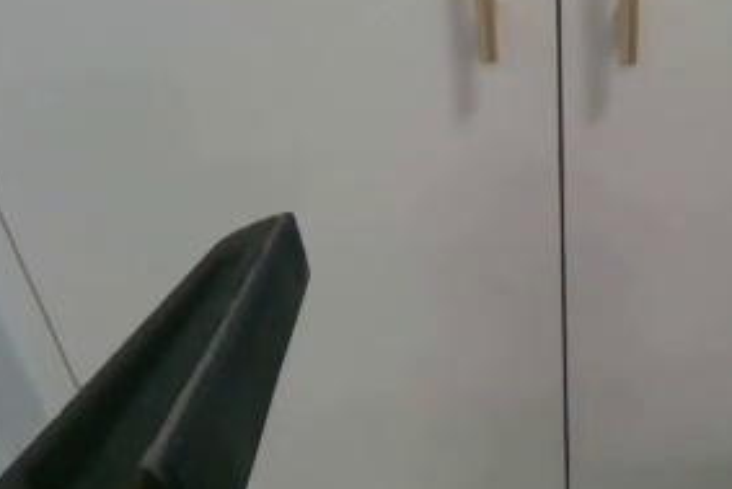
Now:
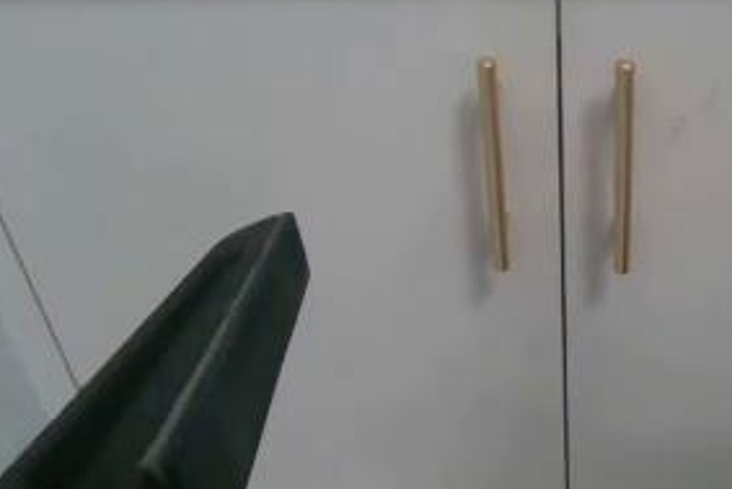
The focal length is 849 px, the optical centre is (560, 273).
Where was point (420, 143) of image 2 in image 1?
out of view
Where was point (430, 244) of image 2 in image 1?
[408, 43]
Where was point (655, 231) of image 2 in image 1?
[666, 24]
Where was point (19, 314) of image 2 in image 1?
out of view
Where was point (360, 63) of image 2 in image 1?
out of view
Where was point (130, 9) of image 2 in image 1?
out of view
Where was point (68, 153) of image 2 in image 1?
out of view
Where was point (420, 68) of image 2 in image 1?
out of view
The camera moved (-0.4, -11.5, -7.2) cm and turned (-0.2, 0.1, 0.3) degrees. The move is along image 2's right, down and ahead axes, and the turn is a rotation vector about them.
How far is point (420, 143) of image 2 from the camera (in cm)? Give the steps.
Match in image 1: out of view, so can't triangulate
Estimated depth ~ 51.4 cm
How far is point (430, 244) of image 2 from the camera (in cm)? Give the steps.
Match in image 1: (408, 43)
Lens distortion: small
Without the rotation = (408, 43) rotated by (0.2, -0.1, -0.3) degrees = (405, 41)
Parallax in y = 41 - 244 = -203 px
Pixels from centre = 41 - 273 = -232 px
Depth = (focal length * move down - pixels from centre * move ahead) / parallax = (849 * (-11.5) - (-232) * (-7.2)) / (-203) = (-9763.5 - 1670.4) / (-203) = -11433.9 / (-203) = 56.3 cm
